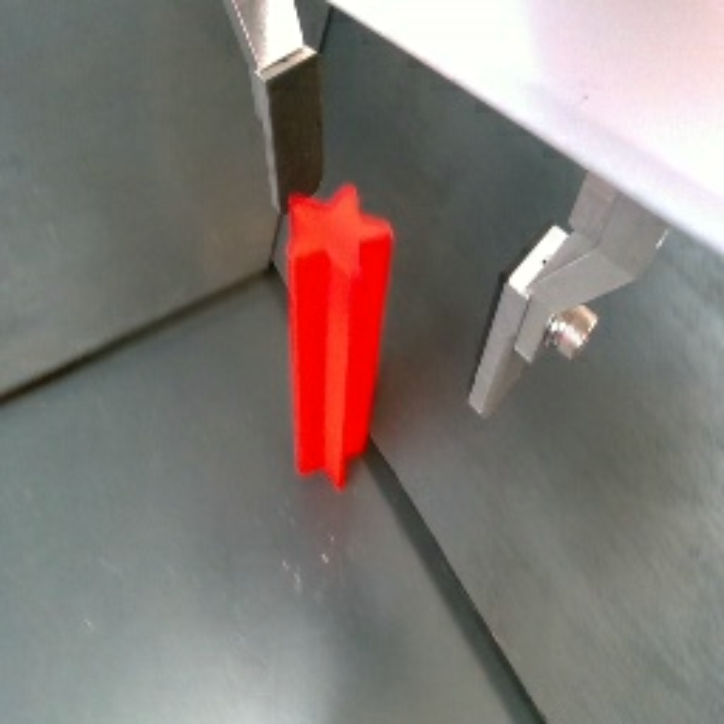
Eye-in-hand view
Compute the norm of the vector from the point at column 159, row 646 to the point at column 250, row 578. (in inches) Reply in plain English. approx 1.5 in
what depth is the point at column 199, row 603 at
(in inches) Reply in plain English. I'd estimate 7.1 in.
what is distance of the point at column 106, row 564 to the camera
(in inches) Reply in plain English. Roughly 7.3 in.
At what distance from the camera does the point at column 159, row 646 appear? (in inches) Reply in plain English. Somewhere near 6.8 in.
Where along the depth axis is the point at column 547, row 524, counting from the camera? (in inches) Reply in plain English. Its depth is about 6.6 in.
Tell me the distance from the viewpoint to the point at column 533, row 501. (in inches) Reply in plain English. The camera is 6.7 in from the point at column 533, row 501.
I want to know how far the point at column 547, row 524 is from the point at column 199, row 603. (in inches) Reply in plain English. My estimate is 5.5 in.
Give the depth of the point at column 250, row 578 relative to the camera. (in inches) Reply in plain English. Maybe 7.4 in.
